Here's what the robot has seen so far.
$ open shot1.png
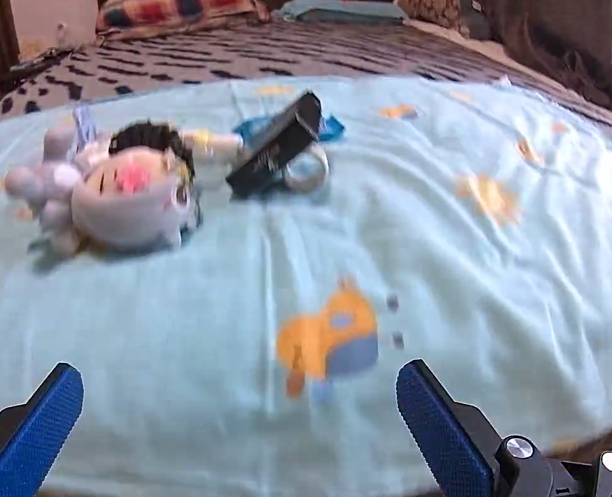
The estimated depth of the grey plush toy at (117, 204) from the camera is 200mm.
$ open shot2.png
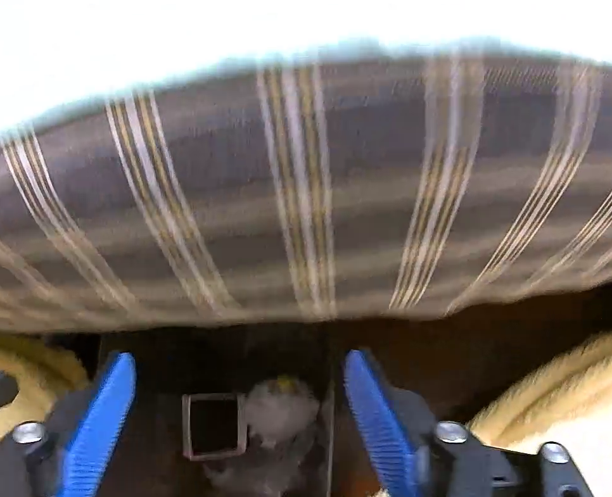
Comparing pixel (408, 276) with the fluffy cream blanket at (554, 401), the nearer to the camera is pixel (408, 276).
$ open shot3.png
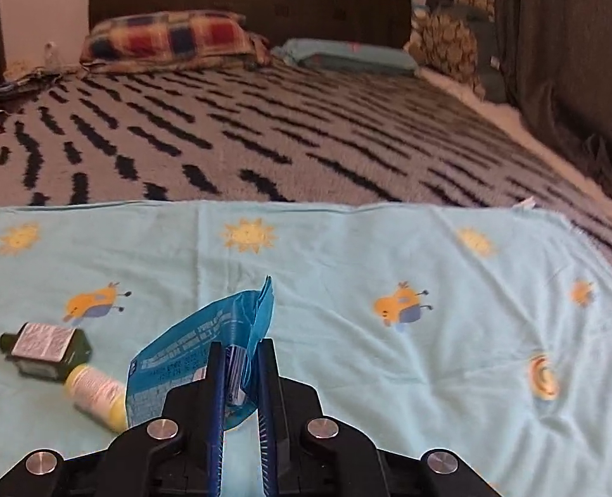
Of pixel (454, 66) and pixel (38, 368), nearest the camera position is pixel (38, 368).
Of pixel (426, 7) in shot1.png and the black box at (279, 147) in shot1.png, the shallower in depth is the black box at (279, 147) in shot1.png.
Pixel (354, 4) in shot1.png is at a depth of 1437mm.
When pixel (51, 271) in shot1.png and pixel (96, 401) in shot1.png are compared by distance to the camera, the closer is pixel (96, 401) in shot1.png.
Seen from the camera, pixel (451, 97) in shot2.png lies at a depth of 82mm.
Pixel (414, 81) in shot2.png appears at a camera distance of 80mm.
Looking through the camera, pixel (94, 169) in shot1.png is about 224mm away.
